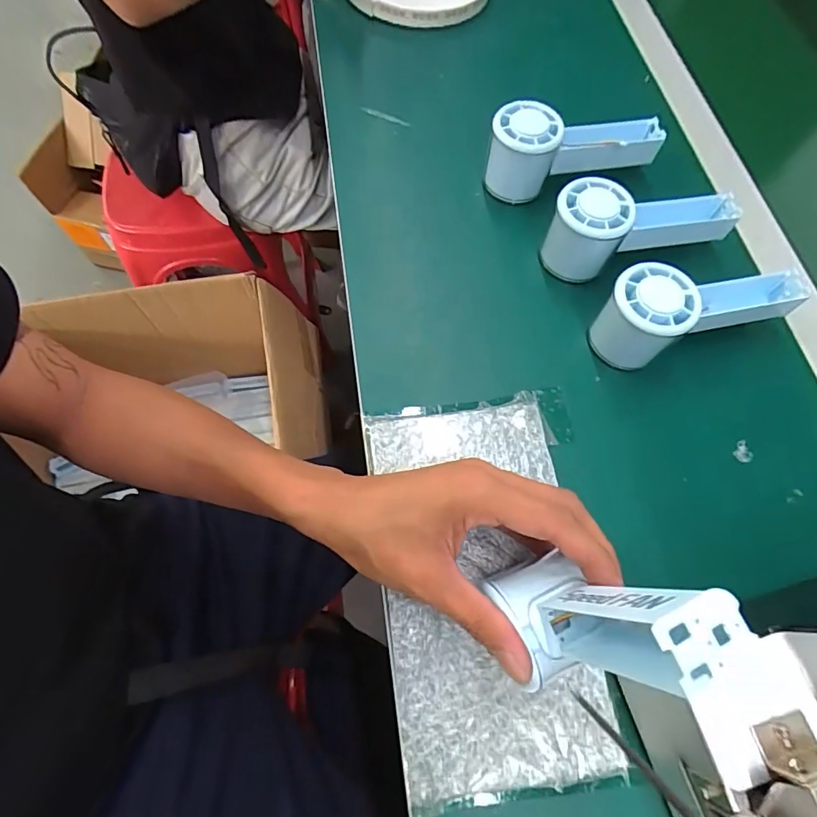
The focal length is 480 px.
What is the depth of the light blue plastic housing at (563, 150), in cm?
41.7
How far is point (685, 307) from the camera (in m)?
0.328
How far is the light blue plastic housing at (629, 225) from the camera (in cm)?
38.6
